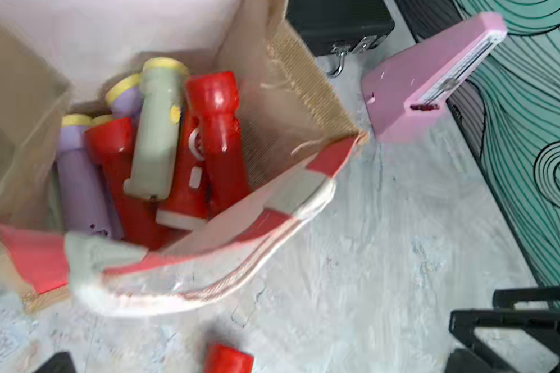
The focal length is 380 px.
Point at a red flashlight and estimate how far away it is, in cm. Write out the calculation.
Pixel: (212, 91)
Opposite edges: (200, 145), (241, 138)
Apparent size = sqrt((241 - 200)^2 + (145 - 138)^2) = 42 px
Real size ≈ 3.7 cm
Distance = focal length * real size / apparent size = 380 * 3.7 / 42 = 33.5 cm
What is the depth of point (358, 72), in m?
0.623
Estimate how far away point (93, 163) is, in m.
0.363
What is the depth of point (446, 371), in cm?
9.4
